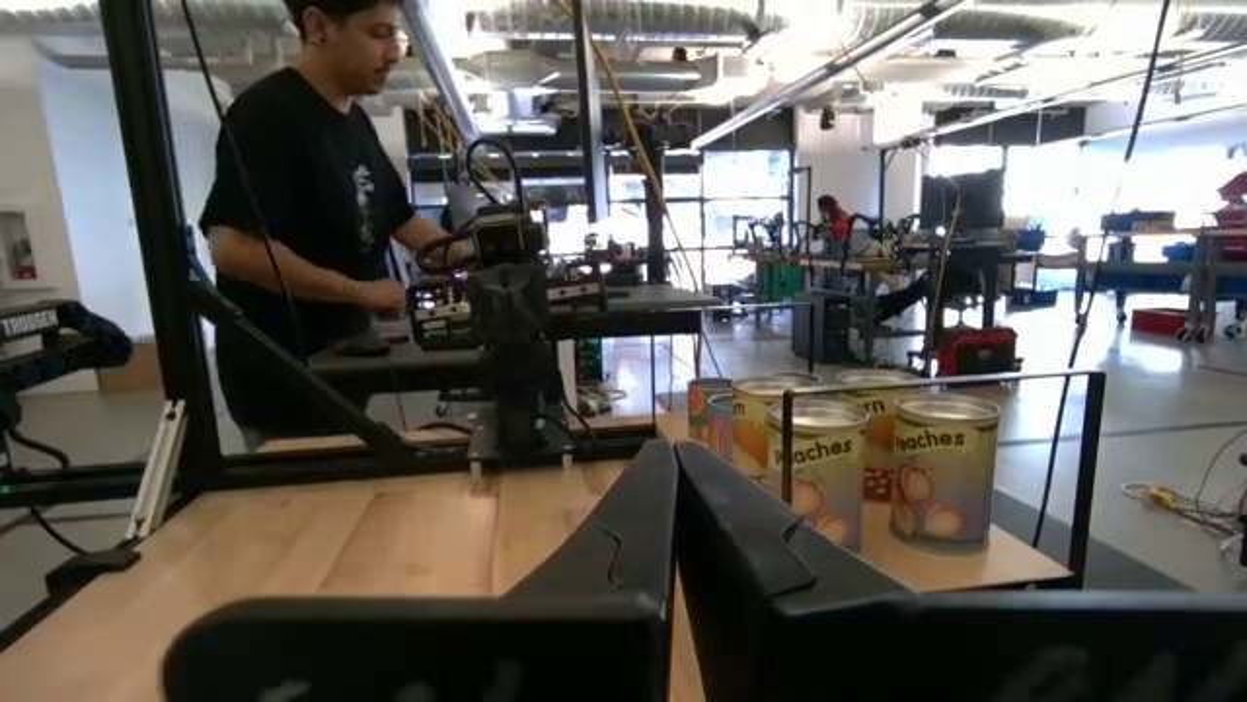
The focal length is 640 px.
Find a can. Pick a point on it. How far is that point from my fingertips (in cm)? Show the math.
Where the fingertips would meet: pixel (678, 464), depth ≈ 10.9 cm
Can: pixel (945, 422), depth ≈ 42.5 cm
Forward = object depth − fingertip depth = 42.5 − 10.9 = 31.6 cm
Right of the fingertips ≈ 21.1 cm
Down from the fingertips ≈ 2.6 cm
Total distance = √(forward² + right² + down²) = √(31.6² + 21.1² + 2.6²) = 38.1 cm
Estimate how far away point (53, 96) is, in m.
4.29
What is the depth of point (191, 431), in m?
0.69
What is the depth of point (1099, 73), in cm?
500.8
